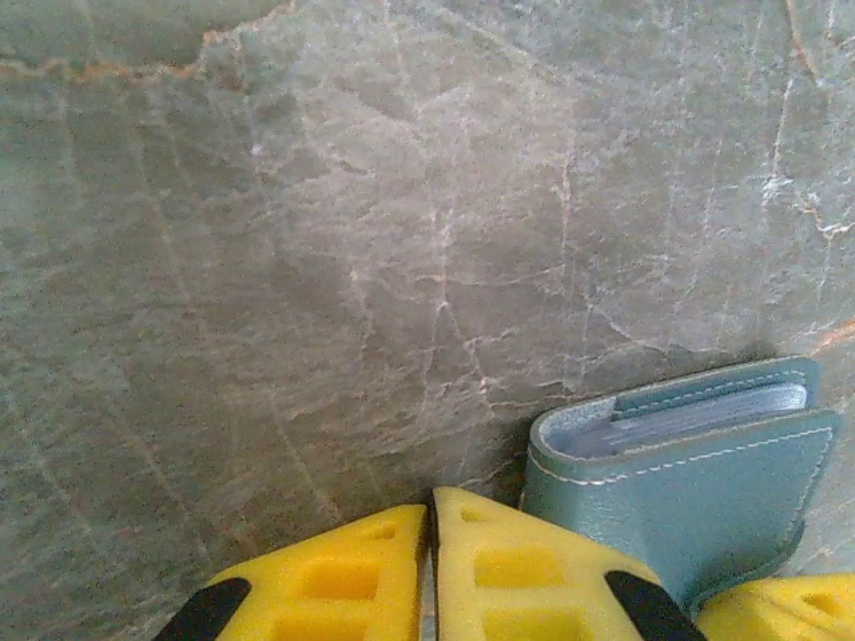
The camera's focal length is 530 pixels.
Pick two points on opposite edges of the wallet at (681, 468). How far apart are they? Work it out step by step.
Physical size ~ 4.5 cm
Edges: (660, 384), (713, 595)
Size in the image = sqrt((713 - 660)**2 + (595 - 384)**2) = 218 px
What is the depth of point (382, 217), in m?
0.073
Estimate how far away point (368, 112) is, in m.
0.067
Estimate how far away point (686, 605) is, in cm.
10.6
